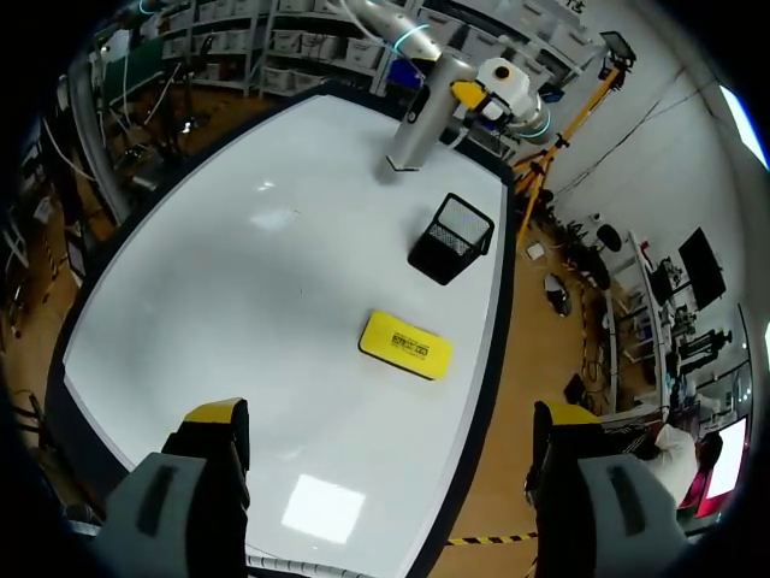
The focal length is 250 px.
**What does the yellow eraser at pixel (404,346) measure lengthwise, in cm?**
around 10.8 cm

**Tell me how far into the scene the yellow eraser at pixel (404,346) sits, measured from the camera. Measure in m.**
around 0.289 m

